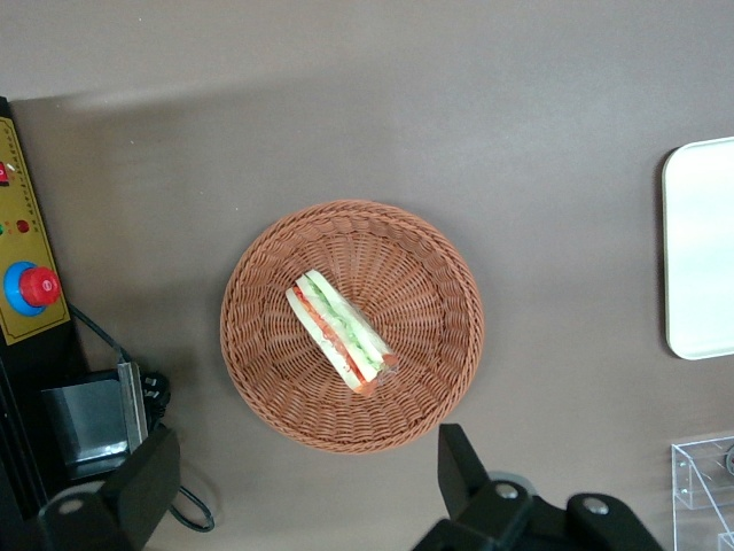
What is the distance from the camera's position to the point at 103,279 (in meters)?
0.53

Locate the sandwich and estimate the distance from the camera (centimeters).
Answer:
[341,328], 45.4 centimeters

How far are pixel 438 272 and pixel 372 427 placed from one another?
0.667 feet

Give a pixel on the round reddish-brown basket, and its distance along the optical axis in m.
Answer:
(265,356), 0.541 m

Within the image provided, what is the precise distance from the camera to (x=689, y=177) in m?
0.52

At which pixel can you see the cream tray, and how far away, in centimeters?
(703, 265), 53.9 centimeters

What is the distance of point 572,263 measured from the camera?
538 millimetres

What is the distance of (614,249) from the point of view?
1.759 feet

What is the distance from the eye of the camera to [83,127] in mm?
502

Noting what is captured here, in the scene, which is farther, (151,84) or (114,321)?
(114,321)

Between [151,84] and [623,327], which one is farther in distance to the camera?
[623,327]

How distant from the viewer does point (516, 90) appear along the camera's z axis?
50.2 cm

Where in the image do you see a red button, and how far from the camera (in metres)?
(38, 285), 0.483 metres

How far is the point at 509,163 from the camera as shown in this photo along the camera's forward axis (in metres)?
0.52

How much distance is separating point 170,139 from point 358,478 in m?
0.48

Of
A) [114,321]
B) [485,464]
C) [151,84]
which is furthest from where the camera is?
[485,464]

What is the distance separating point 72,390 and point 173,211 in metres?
0.23

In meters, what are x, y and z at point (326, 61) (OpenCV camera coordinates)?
(-0.049, -0.245, 0.494)

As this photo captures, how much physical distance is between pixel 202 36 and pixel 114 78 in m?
0.11

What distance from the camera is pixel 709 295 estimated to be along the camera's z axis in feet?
1.79

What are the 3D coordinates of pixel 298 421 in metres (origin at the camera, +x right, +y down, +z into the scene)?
(-0.085, 0.167, 0.528)
